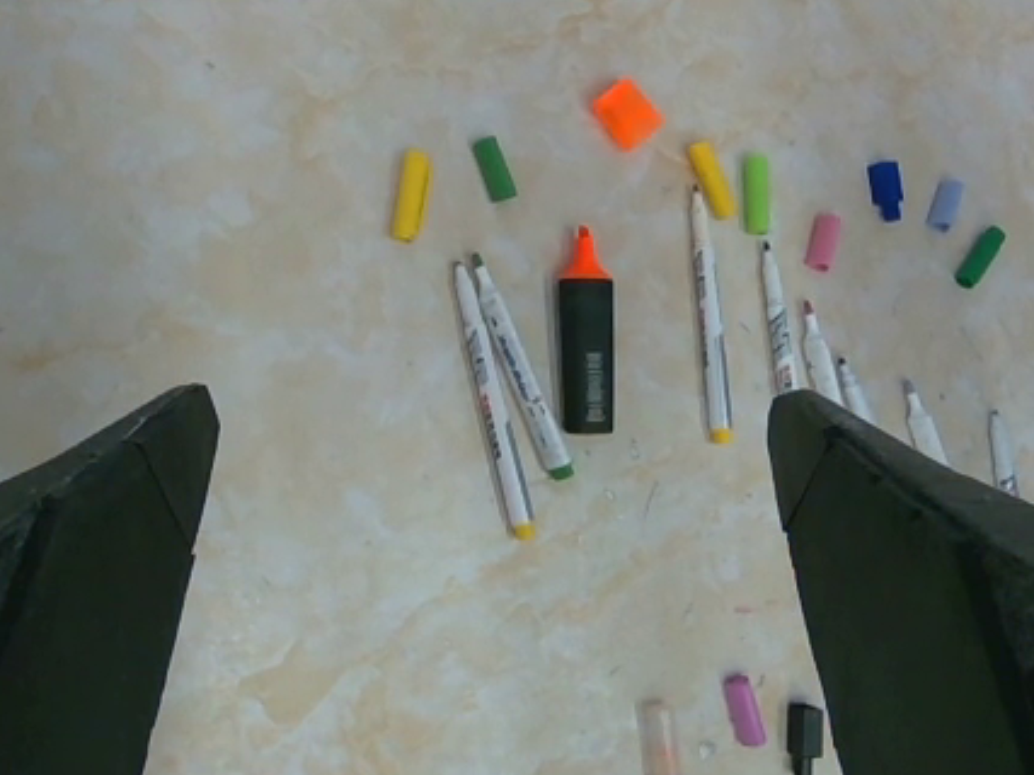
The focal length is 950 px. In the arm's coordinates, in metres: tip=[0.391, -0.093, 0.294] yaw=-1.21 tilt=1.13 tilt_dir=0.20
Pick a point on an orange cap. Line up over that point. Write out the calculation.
Orange cap: at (582, 267)
Spot straight below the gripper: (304, 484)
Offset right in the picture ≈ 0.125 m
Offset up in the picture ≈ 0.102 m
Picture right, in the arm's axes = (cos(yaw), sin(yaw)) = (cos(-1.21), sin(-1.21)) = (0.353, -0.936)
Picture up, in the arm's axes = (-sin(yaw), cos(yaw)) = (0.936, 0.353)
Move = offset right × picture right + offset up × picture up = 0.125 × (0.353, -0.936) + 0.102 × (0.936, 0.353) = (0.140, -0.081) m
Goal = tip + move = (0.391, -0.093) + (0.140, -0.081) = (0.531, -0.174) m
Distance to move = √(0.140² + (-0.081)²) = 0.162 m
Lined up to begin with (within 0.02 m)? 0.162 ≥ 0.02, so no
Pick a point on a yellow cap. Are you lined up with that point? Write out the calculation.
Yellow cap: at (710, 178)
Spot straight below the gripper: (304, 484)
Offset right in the picture ≈ 0.200 m
Offset up in the picture ≈ 0.157 m
Picture right, in the arm's axes = (cos(yaw), sin(yaw)) = (cos(-1.21), sin(-1.21)) = (0.353, -0.936)
Picture up, in the arm's axes = (-sin(yaw), cos(yaw)) = (0.936, 0.353)
Move = offset right × picture right + offset up × picture up = 0.200 × (0.353, -0.936) + 0.157 × (0.936, 0.353) = (0.218, -0.132) m
Goal = tip + move = (0.391, -0.093) + (0.218, -0.132) = (0.609, -0.225) m
Distance to move = √(0.218² + (-0.132)²) = 0.255 m
Lined up (within 0.02 m)? 0.255 ≥ 0.02, so no
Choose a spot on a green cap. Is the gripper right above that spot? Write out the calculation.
Green cap: at (490, 158)
Spot straight below the gripper: (304, 484)
Offset right in the picture ≈ 0.079 m
Offset up in the picture ≈ 0.153 m
Picture right, in the arm's axes = (cos(yaw), sin(yaw)) = (cos(-1.21), sin(-1.21)) = (0.353, -0.936)
Picture up, in the arm's axes = (-sin(yaw), cos(yaw)) = (0.936, 0.353)
Move = offset right × picture right + offset up × picture up = 0.079 × (0.353, -0.936) + 0.153 × (0.936, 0.353) = (0.171, -0.020) m
Goal = tip + move = (0.391, -0.093) + (0.171, -0.020) = (0.562, -0.113) m
Distance to move = √(0.171² + (-0.020)²) = 0.172 m
Lined up (within 0.02 m)? 0.172 ≥ 0.02, so no
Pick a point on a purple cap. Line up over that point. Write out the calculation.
Purple cap: at (737, 686)
Spot straight below the gripper: (304, 484)
Offset right in the picture ≈ 0.209 m
Offset up in the picture ≈ -0.094 m
Picture right, in the arm's axes = (cos(yaw), sin(yaw)) = (cos(-1.21), sin(-1.21)) = (0.353, -0.936)
Picture up, in the arm's axes = (-sin(yaw), cos(yaw)) = (0.936, 0.353)
Move = offset right × picture right + offset up × picture up = 0.209 × (0.353, -0.936) + (-0.094) × (0.936, 0.353) = (-0.014, -0.229) m
Goal = tip + move = (0.391, -0.093) + (-0.014, -0.229) = (0.377, -0.322) m
Distance to move = √((-0.014)² + (-0.229)²) = 0.229 m
Lined up to begin with (within 0.02 m)? 0.229 ≥ 0.02, so no
